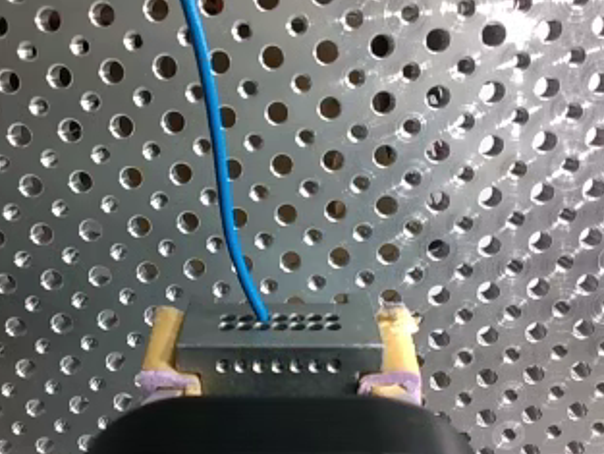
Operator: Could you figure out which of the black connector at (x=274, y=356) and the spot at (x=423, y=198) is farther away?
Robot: spot at (x=423, y=198)
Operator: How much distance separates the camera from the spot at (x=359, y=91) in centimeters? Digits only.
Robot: 21.3
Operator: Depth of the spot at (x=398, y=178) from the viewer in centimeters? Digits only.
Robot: 22.1
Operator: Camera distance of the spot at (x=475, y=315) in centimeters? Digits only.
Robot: 23.6
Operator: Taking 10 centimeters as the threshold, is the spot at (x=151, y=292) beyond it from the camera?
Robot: yes
